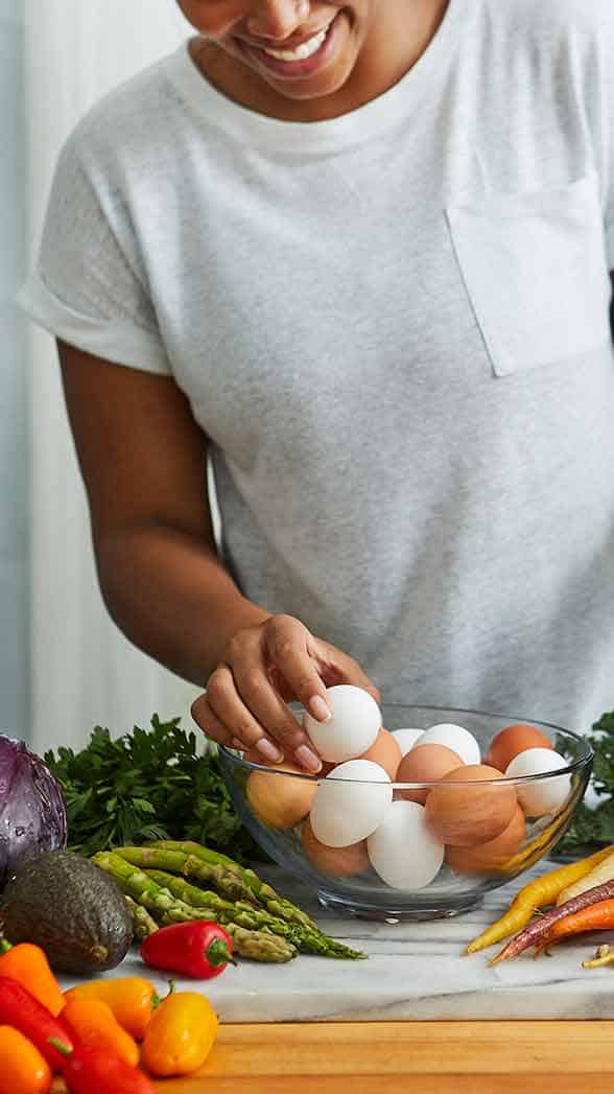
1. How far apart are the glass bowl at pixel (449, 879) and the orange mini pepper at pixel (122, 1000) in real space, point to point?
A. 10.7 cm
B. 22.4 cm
B
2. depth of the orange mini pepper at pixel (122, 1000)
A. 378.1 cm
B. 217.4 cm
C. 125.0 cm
C
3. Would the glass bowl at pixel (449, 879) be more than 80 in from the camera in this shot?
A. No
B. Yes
A
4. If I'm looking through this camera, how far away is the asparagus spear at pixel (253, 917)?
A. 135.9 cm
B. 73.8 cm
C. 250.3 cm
A
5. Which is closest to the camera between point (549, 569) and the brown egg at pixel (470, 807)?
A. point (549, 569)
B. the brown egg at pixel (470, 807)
B
